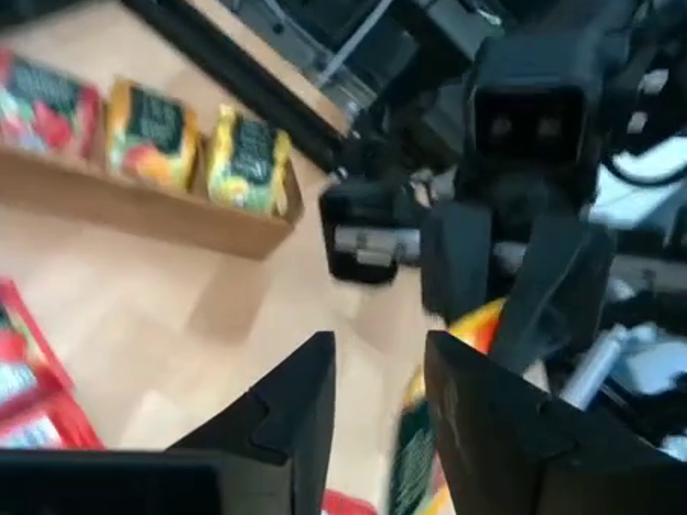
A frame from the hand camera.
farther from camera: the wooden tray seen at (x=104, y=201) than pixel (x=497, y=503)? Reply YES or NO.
YES

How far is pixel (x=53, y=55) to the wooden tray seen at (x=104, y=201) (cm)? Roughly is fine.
17cm

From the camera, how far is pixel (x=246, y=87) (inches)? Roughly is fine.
22in

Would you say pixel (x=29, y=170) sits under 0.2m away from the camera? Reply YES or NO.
NO

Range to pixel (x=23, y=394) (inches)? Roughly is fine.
10in

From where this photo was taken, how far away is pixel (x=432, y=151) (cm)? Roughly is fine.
55cm

